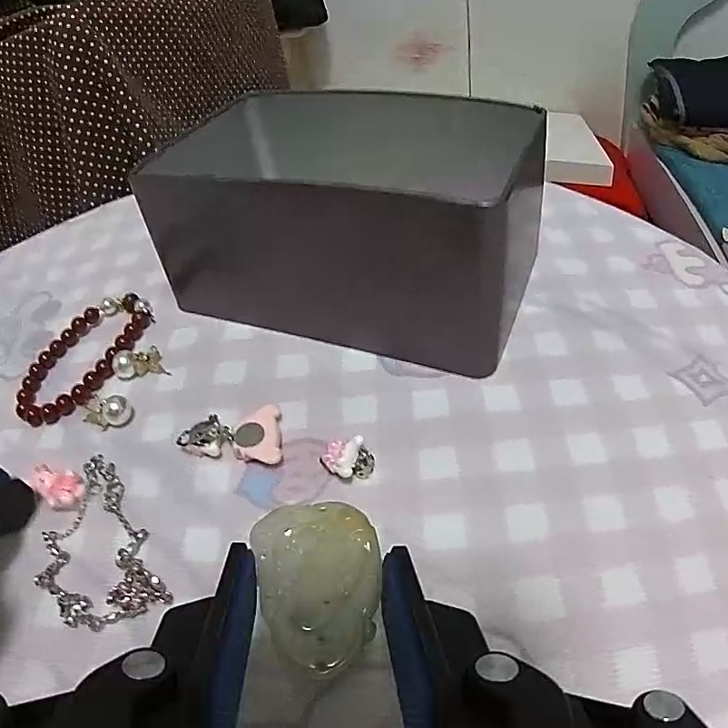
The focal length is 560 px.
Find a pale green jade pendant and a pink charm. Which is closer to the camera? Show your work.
Pale green jade pendant: pixel (318, 595), depth ~ 12.0 cm
Pink charm: pixel (59, 487), depth ~ 18.7 cm
Comparison: 12.0 < 18.7
Closer to the camera: pale green jade pendant
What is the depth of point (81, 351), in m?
0.24
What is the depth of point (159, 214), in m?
0.20
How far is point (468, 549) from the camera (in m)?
0.15
